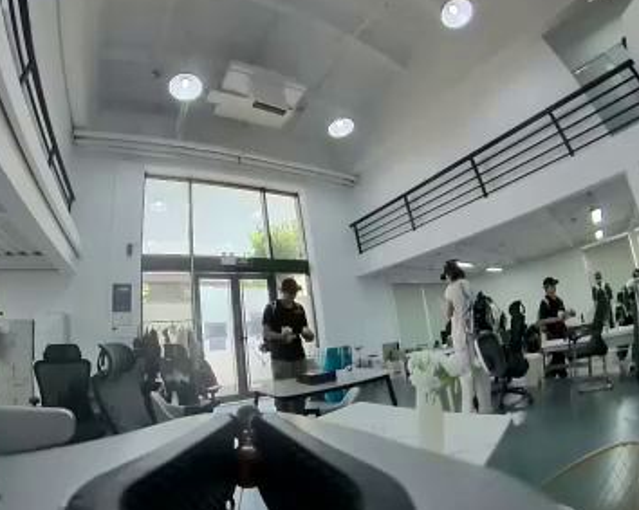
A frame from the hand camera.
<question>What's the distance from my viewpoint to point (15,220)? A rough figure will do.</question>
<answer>About 160 centimeters</answer>
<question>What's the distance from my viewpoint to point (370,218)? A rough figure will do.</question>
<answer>About 636 centimeters</answer>
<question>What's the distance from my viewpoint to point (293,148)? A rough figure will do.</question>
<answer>About 633 centimeters</answer>
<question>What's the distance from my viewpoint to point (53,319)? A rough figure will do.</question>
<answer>About 247 centimeters</answer>
